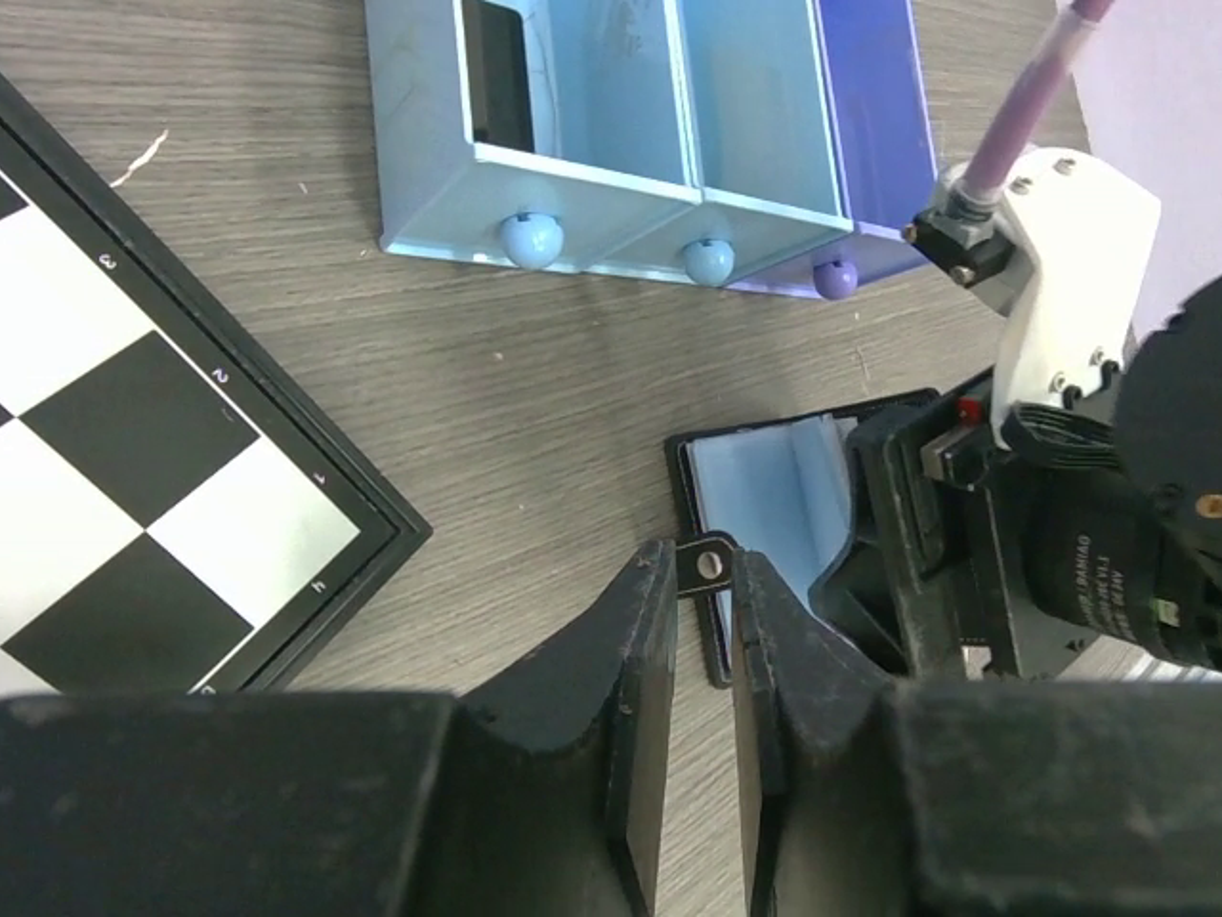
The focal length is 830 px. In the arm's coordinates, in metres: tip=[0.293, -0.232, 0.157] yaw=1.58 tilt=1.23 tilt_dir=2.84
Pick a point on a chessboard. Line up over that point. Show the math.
Chessboard: at (159, 530)
Going straight down, the gripper lands at: (397, 604)
Gap right in the image ≈ -0.067 m
Gap up in the image ≈ 0.014 m
Image right, in the arm's axes = (cos(yaw), sin(yaw)) = (cos(1.58), sin(1.58)) = (-0.009, 1.000)
Image up, in the arm's axes = (-sin(yaw), cos(yaw)) = (-1.000, -0.009)
Move = gap right × image right + gap up × image up = -0.067 × (-0.009, 1.000) + 0.014 × (-1.000, -0.009) = (-0.013, -0.067) m
New position = tip + move = (0.293, -0.232) + (-0.013, -0.067) = (0.280, -0.299) m
Distance to move = √((-0.013)² + (-0.067)²) = 0.068 m
Already lined up (within 0.02 m)? 0.068 ≥ 0.02, so no
